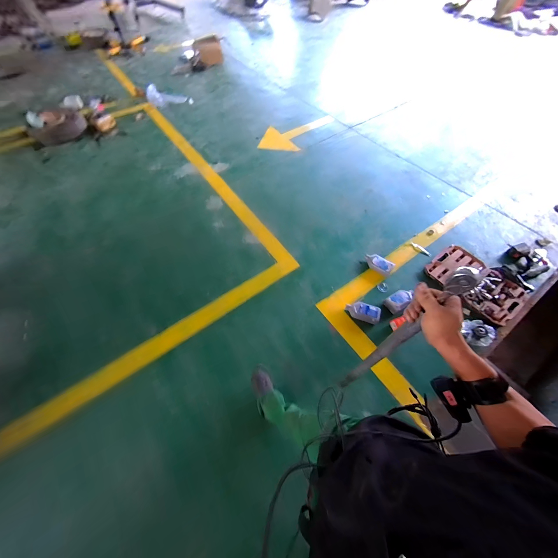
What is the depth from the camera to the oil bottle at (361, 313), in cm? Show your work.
Opposite edges: (345, 306), (380, 317)
Actual span across the view ≈ 23.9 cm
Span in pixels = sqrt((380 - 345)^2 + (317 - 306)^2) = 37 px
Focal length ≈ 240 px
Distance = focal length * actual span / span in pixels = 240 * 23.9 / 37 = 155.0 cm
